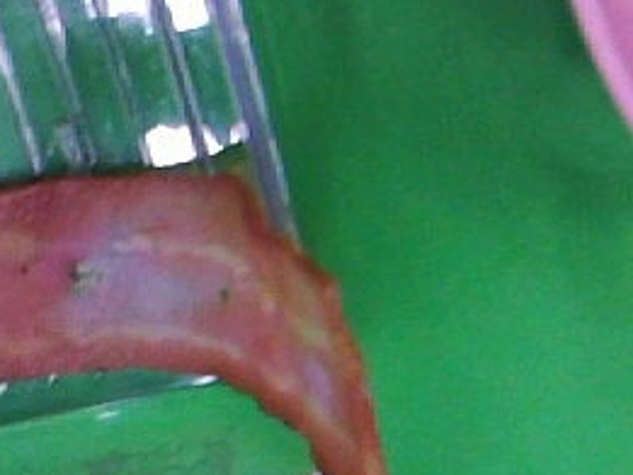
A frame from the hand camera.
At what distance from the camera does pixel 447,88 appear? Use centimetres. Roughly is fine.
24

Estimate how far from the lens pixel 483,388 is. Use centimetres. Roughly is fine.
25

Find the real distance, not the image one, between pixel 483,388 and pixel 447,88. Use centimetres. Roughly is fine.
6

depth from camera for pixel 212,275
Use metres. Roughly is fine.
0.23

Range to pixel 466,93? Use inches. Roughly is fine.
9

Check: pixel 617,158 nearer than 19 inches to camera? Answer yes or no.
Yes

